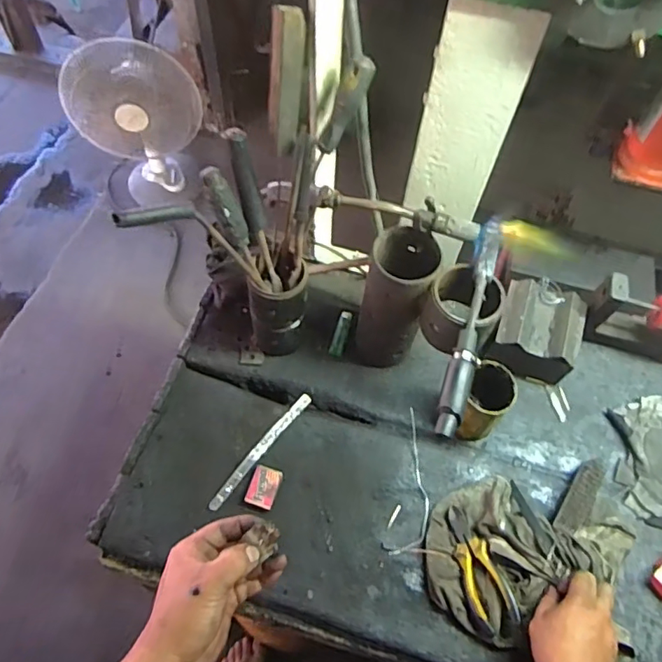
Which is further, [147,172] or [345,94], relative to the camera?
[147,172]

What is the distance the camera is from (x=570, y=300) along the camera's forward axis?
32.89 inches

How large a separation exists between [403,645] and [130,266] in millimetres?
1703

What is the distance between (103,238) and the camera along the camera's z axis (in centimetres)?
206.6

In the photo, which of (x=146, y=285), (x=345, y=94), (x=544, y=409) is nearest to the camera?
(x=345, y=94)

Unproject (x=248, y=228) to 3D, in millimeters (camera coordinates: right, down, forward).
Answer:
(-105, -130, 699)

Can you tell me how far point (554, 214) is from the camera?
1.548 metres

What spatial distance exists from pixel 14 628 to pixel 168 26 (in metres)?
2.090

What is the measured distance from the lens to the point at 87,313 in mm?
1938

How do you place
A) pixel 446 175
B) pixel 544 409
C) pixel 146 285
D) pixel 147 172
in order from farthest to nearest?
pixel 147 172 > pixel 146 285 > pixel 446 175 > pixel 544 409

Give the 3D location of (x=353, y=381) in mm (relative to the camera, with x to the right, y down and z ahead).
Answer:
(36, 80, 857)

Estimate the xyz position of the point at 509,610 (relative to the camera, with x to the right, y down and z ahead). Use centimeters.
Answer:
(22.1, 34.6, 66.5)

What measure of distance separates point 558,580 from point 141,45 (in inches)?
78.70

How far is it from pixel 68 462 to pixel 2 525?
0.778 ft

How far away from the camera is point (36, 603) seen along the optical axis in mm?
1463

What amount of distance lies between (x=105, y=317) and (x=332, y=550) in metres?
1.486

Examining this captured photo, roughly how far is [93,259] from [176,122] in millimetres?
595

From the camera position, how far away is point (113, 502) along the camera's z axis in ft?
2.450

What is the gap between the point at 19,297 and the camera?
2317mm

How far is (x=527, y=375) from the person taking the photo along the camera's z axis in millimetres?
869

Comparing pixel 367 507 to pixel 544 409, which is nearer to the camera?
pixel 367 507

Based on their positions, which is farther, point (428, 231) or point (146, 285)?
point (146, 285)

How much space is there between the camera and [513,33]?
2.326ft
